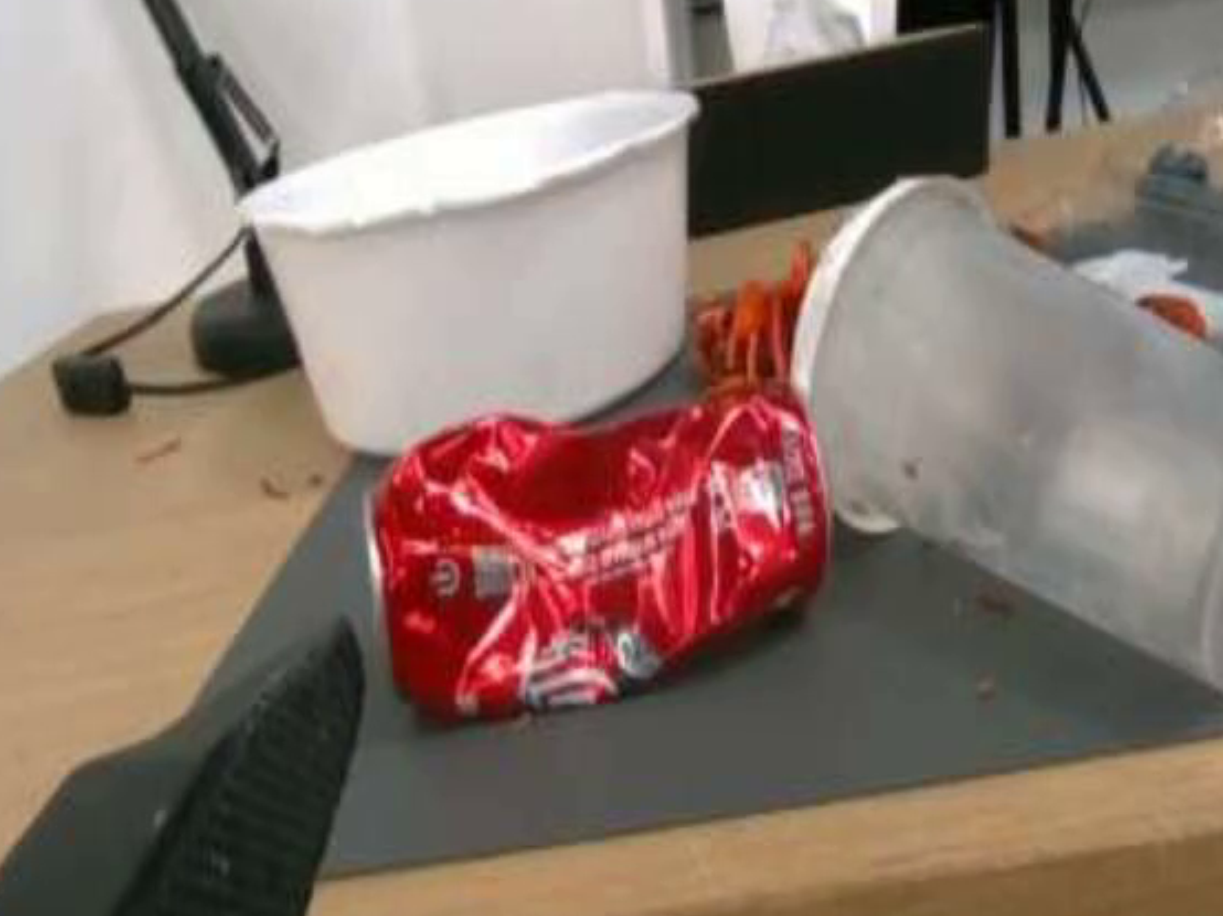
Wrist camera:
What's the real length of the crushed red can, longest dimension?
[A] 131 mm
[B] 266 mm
[A] 131 mm
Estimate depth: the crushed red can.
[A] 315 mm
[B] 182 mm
[A] 315 mm
